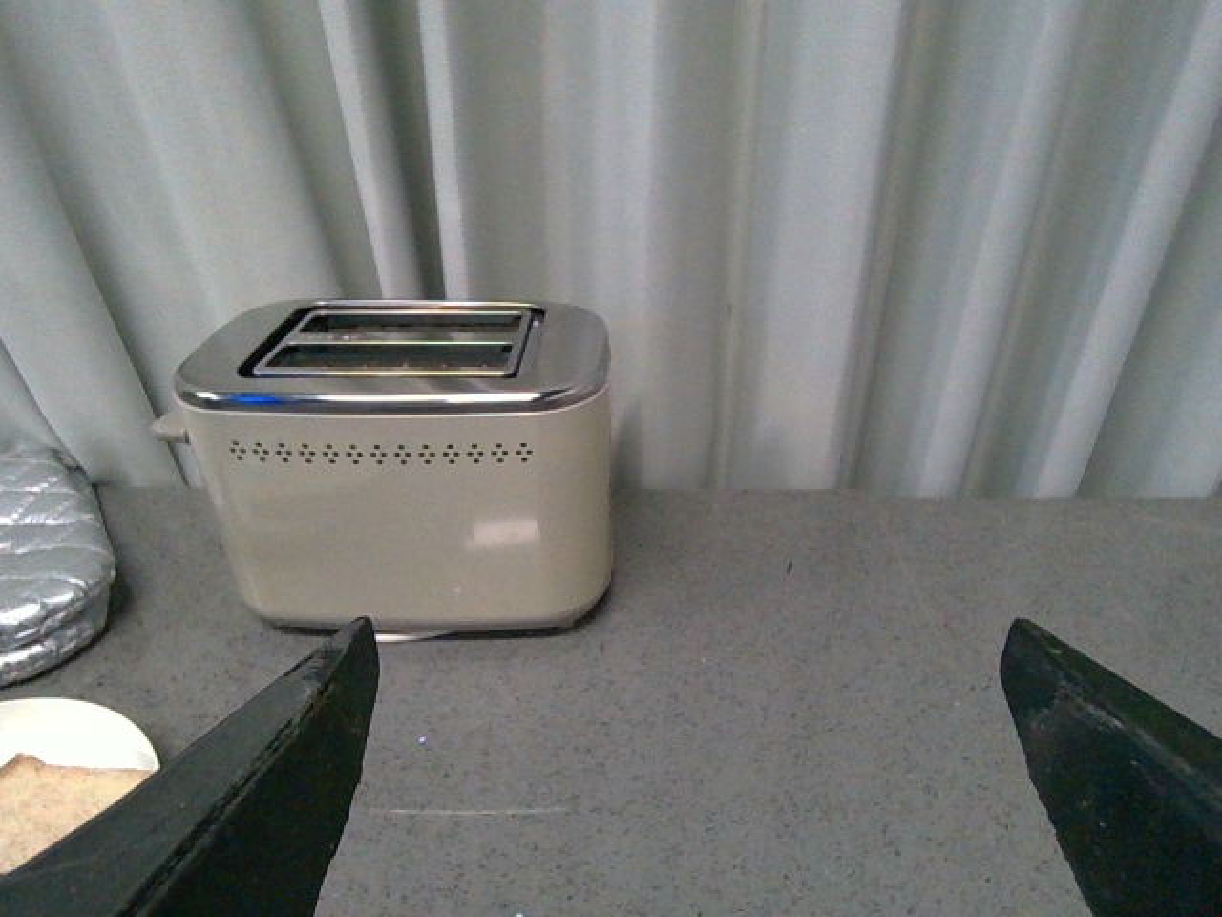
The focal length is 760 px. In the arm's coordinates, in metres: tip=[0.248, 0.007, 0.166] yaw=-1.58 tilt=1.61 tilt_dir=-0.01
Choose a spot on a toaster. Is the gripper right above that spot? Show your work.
Toaster: pixel (405, 453)
Where the gripper would land: below the image
Gap right in the image ~ -0.125 m
Gap up in the image ~ 0.297 m
Image right, in the arm's axes = (cos(yaw), sin(yaw)) = (cos(-1.58), sin(-1.58)) = (-0.009, -1.000)
Image up, in the arm's axes = (-sin(yaw), cos(yaw)) = (1.000, -0.009)
Move = gap right * image right + gap up * image up = -0.125 * (-0.009, -1.000) + 0.297 * (1.000, -0.009) = (0.298, 0.122) m
New position = tip + move = (0.248, 0.007) + (0.298, 0.122) = (0.546, 0.129) m
Length of the move = sqrt(0.298**2 + 0.122**2) = 0.322 m
Lined up (within 0.02 m)? 0.322 >= 0.02, so no
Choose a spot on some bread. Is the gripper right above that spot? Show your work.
Bread: pixel (48, 801)
Where the gripper would land: below the image
Gap right in the image ~ -0.306 m
Gap up in the image ~ 0.185 m
Image right, in the arm's axes = (cos(yaw), sin(yaw)) = (cos(-1.58), sin(-1.58)) = (-0.009, -1.000)
Image up, in the arm's axes = (-sin(yaw), cos(yaw)) = (1.000, -0.009)
Move = gap right * image right + gap up * image up = -0.306 * (-0.009, -1.000) + 0.185 * (1.000, -0.009) = (0.188, 0.304) m
New position = tip + move = (0.248, 0.007) + (0.188, 0.304) = (0.436, 0.311) m
Length of the move = sqrt(0.188**2 + 0.304**2) = 0.357 m
Lined up (within 0.02 m)? 0.357 >= 0.02, so no
